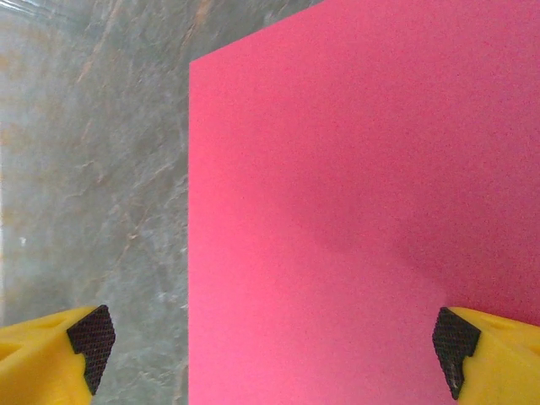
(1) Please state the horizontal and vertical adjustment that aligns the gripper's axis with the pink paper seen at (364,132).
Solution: 31 millimeters right; 44 millimeters up
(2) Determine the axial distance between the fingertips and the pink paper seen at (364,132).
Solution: 42 millimeters
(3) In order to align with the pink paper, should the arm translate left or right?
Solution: right
